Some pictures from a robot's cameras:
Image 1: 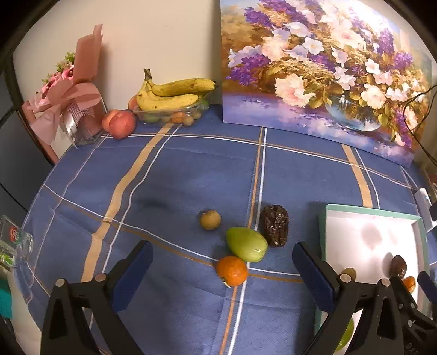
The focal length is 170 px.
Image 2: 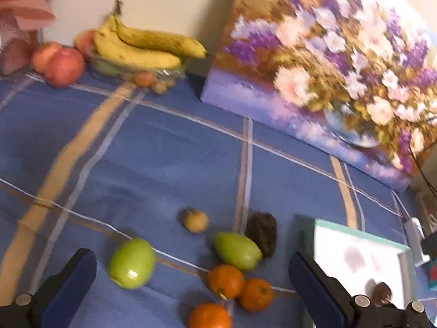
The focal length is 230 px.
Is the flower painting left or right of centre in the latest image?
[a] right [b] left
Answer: a
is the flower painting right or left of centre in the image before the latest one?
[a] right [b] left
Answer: a
